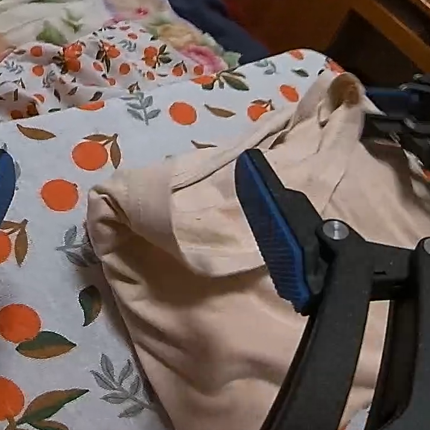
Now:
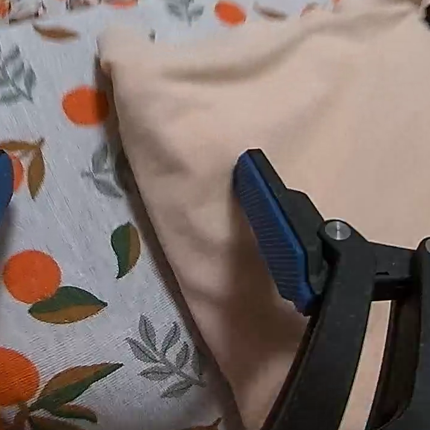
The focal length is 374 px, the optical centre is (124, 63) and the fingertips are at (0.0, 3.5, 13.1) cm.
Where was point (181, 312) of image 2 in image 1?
[132, 354]
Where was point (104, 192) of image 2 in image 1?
[74, 262]
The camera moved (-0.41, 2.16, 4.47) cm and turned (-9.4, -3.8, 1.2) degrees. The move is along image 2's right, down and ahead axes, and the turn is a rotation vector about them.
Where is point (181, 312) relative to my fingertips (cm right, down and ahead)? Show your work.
Same point in image 1: (132, 354)
Lens distortion: too large to triangulate
Depth by eye: about 11.7 cm
Right of the camera: about 2.1 cm
Down from the camera: about 9.4 cm
Offset = (right, down, depth) - fingertips = (2.1, 9.4, 11.7) - (0.0, 3.5, 13.1) = (2.1, 5.9, -1.4) cm
Between the fingers? no
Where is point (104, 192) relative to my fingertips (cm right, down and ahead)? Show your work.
Same point in image 1: (74, 262)
Lens distortion: too large to triangulate
Depth by eye: about 14.2 cm
Right of the camera: about -0.8 cm
Down from the camera: about 5.1 cm
Offset = (right, down, depth) - fingertips = (-0.8, 5.1, 14.2) - (0.0, 3.5, 13.1) = (-0.8, 1.6, 1.1) cm
Between the fingers? no
